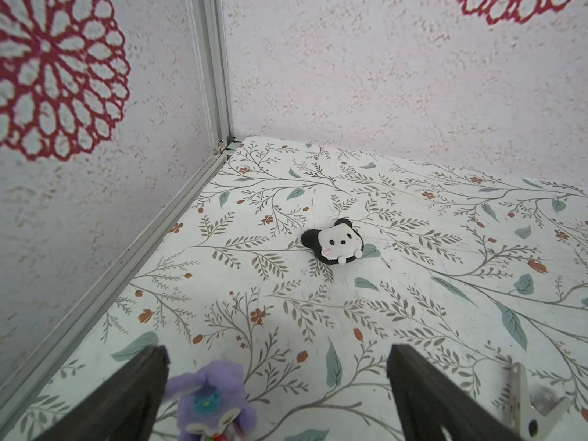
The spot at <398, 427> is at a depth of 15.9cm.
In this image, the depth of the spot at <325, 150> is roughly 39.4cm.
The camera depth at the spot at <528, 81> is 31.9cm.
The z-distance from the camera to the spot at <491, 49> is 31.0cm.
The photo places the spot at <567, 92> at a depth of 31.7cm.
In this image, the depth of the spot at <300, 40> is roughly 35.2cm.
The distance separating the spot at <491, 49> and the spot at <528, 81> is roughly 6.2cm.
